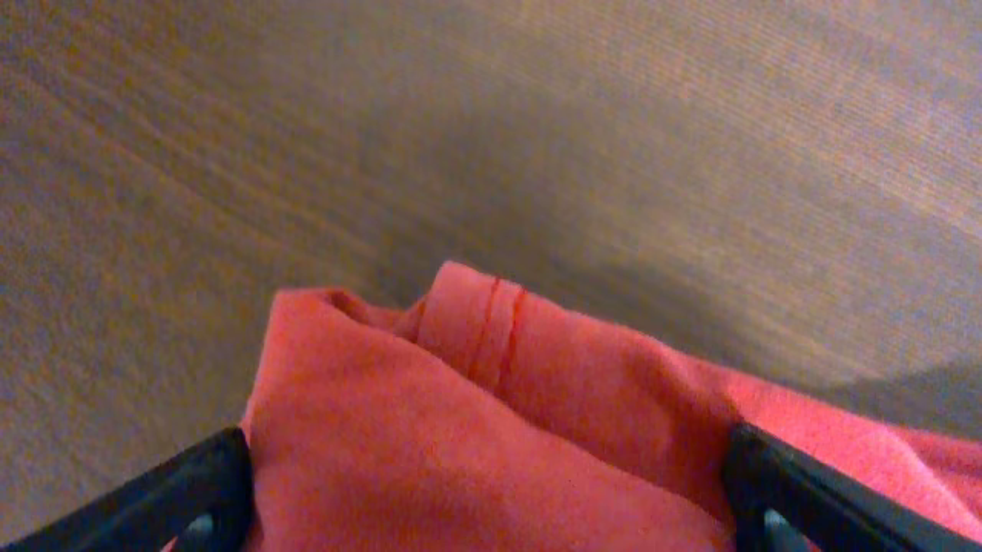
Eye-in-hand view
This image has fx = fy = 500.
Query: I want to know the distance between the gripper fingertips and the cloth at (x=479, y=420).
Result: approx. 0.6 centimeters
